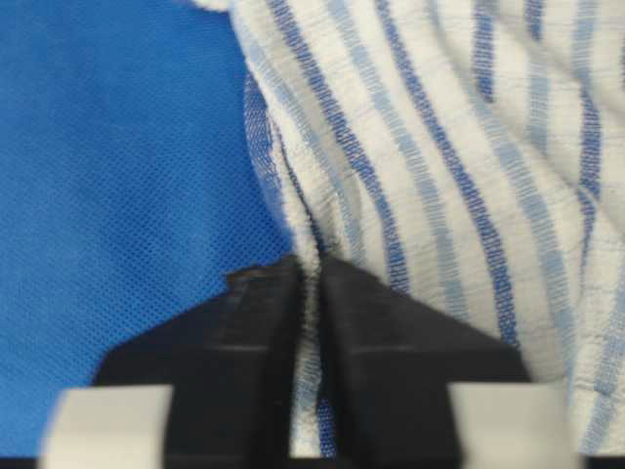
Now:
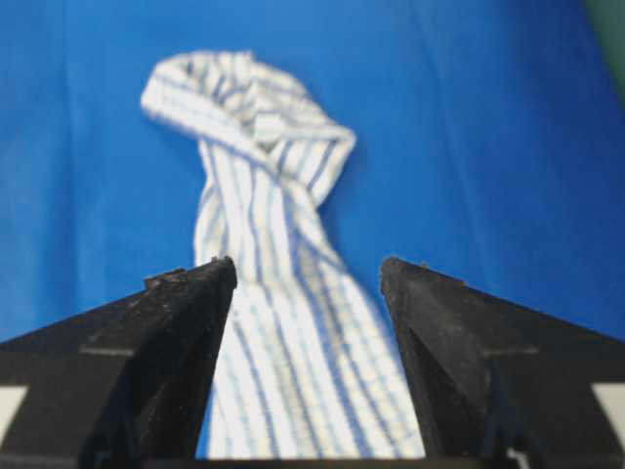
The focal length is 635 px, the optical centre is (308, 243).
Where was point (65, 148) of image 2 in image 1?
out of view
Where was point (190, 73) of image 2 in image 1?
out of view
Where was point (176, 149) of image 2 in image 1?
out of view
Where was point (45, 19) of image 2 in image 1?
out of view
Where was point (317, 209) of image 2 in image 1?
out of view
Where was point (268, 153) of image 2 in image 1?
out of view
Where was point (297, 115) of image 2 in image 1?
out of view
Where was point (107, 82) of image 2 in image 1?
out of view
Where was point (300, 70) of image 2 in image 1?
out of view
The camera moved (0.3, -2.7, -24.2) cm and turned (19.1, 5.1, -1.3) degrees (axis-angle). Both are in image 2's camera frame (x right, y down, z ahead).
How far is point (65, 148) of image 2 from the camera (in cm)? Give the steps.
Same point in image 1: out of view, so can't triangulate
Estimated depth ≈ 44.3 cm
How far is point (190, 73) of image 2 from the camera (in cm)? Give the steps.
Same point in image 1: out of view, so can't triangulate
Estimated depth ≈ 46.1 cm
